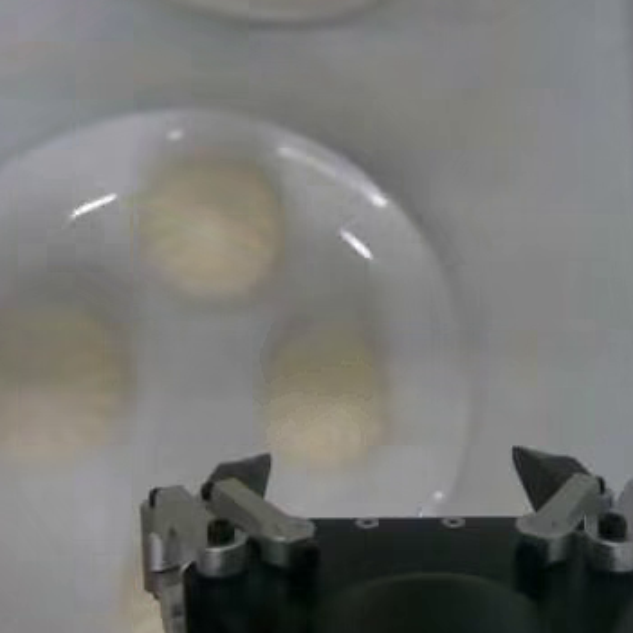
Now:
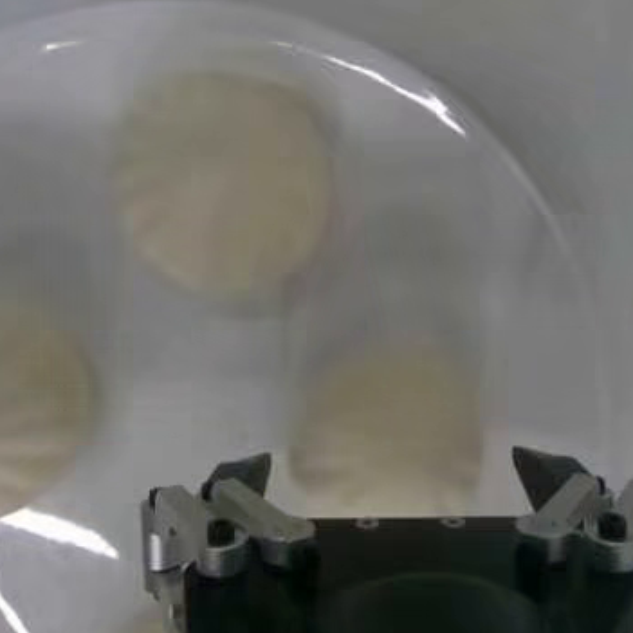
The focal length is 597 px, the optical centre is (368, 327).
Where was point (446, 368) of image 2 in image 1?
[362, 340]
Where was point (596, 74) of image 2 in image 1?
[448, 146]
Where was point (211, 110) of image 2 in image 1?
[202, 179]
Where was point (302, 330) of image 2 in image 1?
[267, 319]
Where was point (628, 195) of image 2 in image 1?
[474, 223]
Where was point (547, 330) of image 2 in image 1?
[425, 312]
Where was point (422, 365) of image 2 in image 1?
[346, 338]
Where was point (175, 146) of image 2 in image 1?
[180, 202]
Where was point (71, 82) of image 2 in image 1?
[113, 164]
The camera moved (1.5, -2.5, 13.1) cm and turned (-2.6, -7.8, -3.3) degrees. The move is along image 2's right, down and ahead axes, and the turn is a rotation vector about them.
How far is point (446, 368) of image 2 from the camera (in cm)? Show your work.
Same point in image 1: (362, 340)
Lens distortion: small
With the camera's turn undone = (362, 340) rotated by (2.6, 7.8, 3.3) degrees = (444, 315)
Disparity in y = 315 - 368 = -53 px
Pixels from centre = 315 - 327 = -12 px
Depth = (focal length * move down - pixels from centre * move ahead) / disparity = (597 * (-2.5) - (-12) * 13.1) / (-53) = (-1492.5 - (-157.2)) / (-53) = -1335.3 / (-53) = 25.2 cm
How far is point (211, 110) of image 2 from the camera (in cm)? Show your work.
Same point in image 1: (202, 179)
Lens distortion: small
With the camera's turn undone = (202, 179) rotated by (2.6, 7.8, 3.3) degrees = (295, 147)
Disparity in x = 295 - 211 = 84 px
Pixels from centre = 295 - 368 = -73 px
Depth = (focal length * move right - pixels from centre * move ahead) / disparity = (597 * 1.5 - (-73) * 13.1) / 84 = (895.5 - (-956.3)) / 84 = 1851.8 / 84 = 22.0 cm
